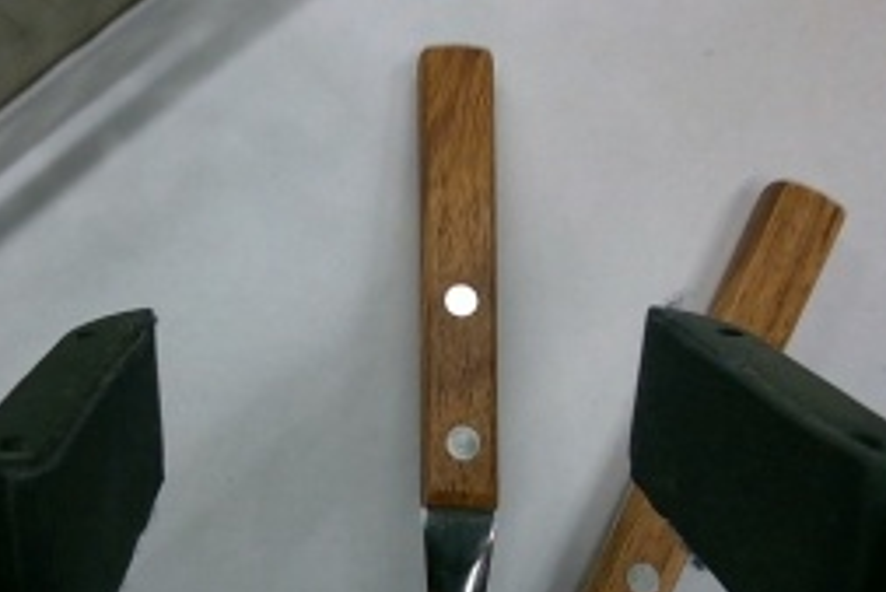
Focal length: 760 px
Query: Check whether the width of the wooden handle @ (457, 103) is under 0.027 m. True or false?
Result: true
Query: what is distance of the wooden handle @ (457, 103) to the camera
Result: Depth: 0.160 m.
